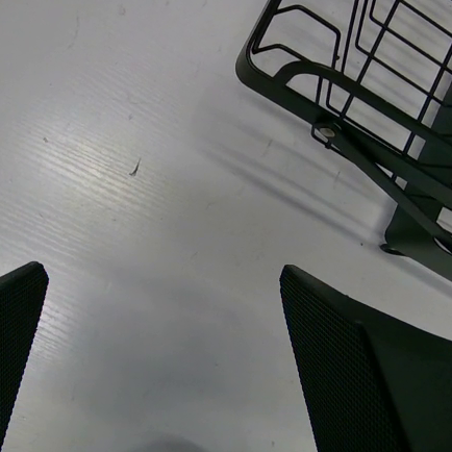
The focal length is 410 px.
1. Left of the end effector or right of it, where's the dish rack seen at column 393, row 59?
right
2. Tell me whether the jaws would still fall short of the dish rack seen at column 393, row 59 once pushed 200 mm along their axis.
yes
